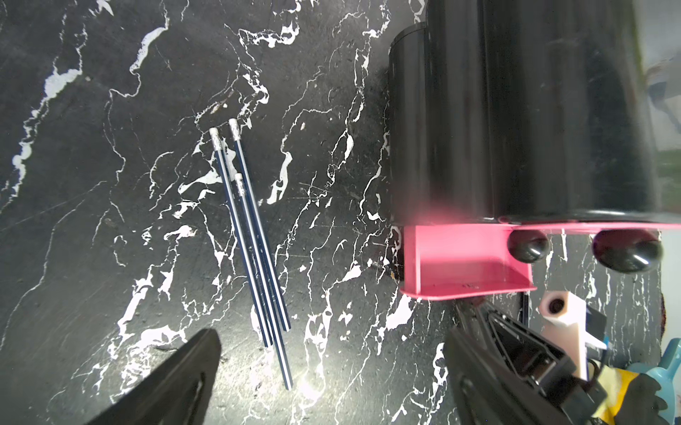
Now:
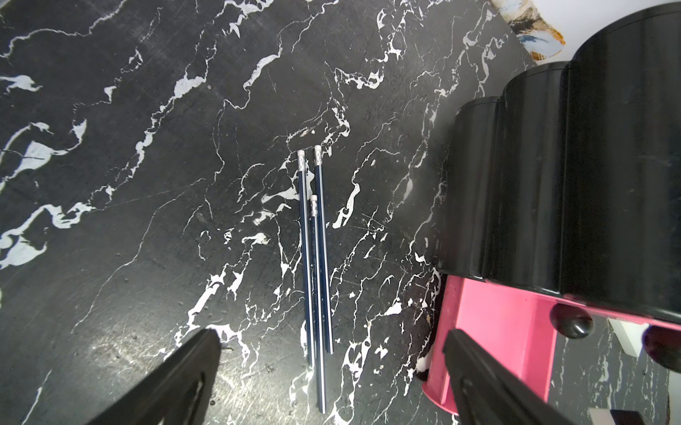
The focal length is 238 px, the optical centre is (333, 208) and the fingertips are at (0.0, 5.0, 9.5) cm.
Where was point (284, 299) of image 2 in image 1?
[225, 288]
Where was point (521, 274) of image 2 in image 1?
[460, 208]
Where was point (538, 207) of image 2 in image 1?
[469, 135]
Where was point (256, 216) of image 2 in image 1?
[176, 208]
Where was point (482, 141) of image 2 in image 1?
[412, 76]
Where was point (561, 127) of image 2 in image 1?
[481, 37]
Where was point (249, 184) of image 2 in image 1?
[160, 176]
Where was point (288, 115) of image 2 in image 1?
[191, 93]
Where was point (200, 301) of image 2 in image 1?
[130, 309]
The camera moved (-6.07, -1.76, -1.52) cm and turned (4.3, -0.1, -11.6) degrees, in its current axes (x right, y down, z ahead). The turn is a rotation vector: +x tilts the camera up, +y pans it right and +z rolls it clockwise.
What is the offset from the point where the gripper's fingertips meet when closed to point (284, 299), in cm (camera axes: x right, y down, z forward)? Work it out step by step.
Match in image 1: (225, 288)
Lens distortion: small
With the camera's turn undone = (225, 288) rotated by (-4.3, 0.1, 11.6) degrees = (207, 284)
Shift in x = 207 - 284 = -77 px
Pixels from centre = 207 - 333 = -126 px
Depth = (focal length * move right - pixels from centre * move ahead) / shift = (238 * (-6.07) - (-126) * (-1.52)) / (-77) = (-1444.66 - 191.52) / (-77) = -1636.18 / (-77) = 21.2 cm
Right of the camera ≈ -4.4 cm
Down from the camera ≈ 7.6 cm
From the fingertips = (right, down, depth) - fingertips = (-4.4, 7.6, 21.2) - (0.0, 5.0, 9.5) = (-4.4, 2.6, 11.7) cm
Between the fingers? no
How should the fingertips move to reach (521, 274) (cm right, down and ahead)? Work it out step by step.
Match in image 1: (460, 208)
Lens distortion: small
With the camera's turn undone = (460, 208) rotated by (-4.3, 0.1, 11.6) degrees = (457, 252)
Shift in x = 457 - 521 = -64 px
Pixels from centre = 457 - 333 = 124 px
Depth = (focal length * move right - pixels from centre * move ahead) / shift = (238 * (-6.07) - 124 * (-1.52)) / (-64) = (-1444.66 - (-188.48)) / (-64) = -1256.18 / (-64) = 19.6 cm
Right of the camera ≈ 15.6 cm
Down from the camera ≈ 5.1 cm
From the fingertips = (right, down, depth) - fingertips = (15.6, 5.1, 19.6) - (0.0, 5.0, 9.5) = (15.6, 0.1, 10.1) cm
Between the fingers? no
